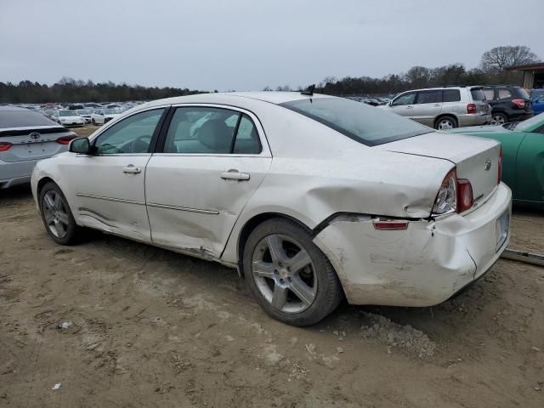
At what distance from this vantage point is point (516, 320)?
2885 mm

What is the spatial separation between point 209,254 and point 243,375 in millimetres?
1026

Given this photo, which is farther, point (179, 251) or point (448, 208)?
point (179, 251)

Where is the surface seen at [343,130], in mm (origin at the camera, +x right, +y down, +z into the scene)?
(458, -469, 2787)

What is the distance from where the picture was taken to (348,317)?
3000mm

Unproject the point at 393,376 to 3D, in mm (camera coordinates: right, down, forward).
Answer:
(669, 949, 2398)

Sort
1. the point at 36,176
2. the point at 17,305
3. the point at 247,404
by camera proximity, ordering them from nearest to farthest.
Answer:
the point at 247,404 < the point at 17,305 < the point at 36,176

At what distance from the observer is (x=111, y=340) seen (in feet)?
9.45

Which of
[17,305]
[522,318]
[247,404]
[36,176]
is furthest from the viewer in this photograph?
[36,176]

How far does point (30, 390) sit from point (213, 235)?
1.43 m

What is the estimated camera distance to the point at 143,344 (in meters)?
2.81

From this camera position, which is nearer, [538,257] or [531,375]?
[531,375]

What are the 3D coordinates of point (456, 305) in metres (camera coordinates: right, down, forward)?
(1.30, 0.71, 3.08)

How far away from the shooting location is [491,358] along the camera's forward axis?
8.26 ft

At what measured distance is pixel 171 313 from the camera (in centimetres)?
319

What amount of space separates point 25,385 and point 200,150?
1.85 m

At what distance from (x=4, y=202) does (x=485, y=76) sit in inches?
1713

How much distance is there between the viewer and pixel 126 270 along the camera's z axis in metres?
3.96

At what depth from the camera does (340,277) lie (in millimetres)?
2557

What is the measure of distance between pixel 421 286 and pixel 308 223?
0.71 m

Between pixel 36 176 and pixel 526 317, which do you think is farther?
pixel 36 176

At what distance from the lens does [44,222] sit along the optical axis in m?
4.89

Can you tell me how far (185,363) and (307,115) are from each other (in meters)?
1.75
